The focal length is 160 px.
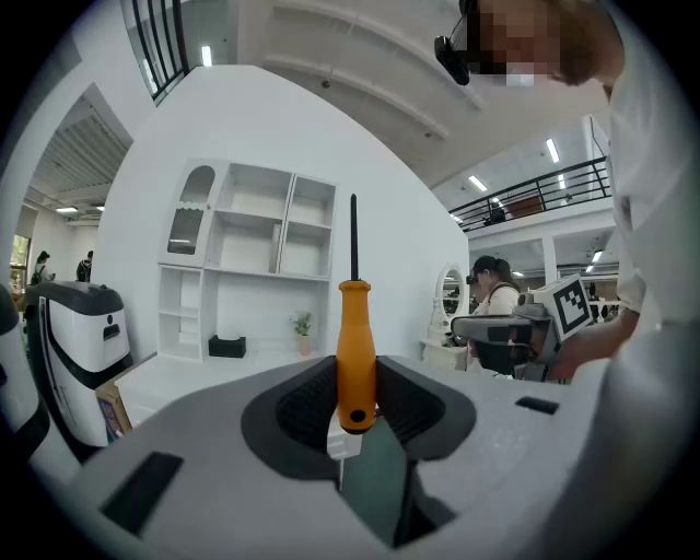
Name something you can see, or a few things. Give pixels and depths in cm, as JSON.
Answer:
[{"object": "screwdriver", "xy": [356, 351], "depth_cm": 10.3}]

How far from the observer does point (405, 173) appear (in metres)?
1.58

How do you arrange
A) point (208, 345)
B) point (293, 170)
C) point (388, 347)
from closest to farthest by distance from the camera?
point (208, 345), point (293, 170), point (388, 347)

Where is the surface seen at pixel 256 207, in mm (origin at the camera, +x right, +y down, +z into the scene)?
(-664, -487, 1002)

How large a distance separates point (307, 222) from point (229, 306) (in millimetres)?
738

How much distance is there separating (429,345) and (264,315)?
1483mm

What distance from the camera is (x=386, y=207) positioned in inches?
56.16

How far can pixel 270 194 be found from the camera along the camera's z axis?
1038mm

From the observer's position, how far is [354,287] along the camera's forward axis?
0.373ft

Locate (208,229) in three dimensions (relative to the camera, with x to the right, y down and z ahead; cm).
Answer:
(-74.7, -25.0, 68.0)

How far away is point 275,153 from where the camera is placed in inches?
40.50

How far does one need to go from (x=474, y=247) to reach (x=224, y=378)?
196.53 inches

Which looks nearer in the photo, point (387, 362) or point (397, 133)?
point (387, 362)

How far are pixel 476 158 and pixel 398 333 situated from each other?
5.88 meters

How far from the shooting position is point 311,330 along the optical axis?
3.662 feet

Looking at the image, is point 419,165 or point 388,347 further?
point 419,165

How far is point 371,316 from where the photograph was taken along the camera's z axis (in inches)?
51.51

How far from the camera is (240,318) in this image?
3.069 ft
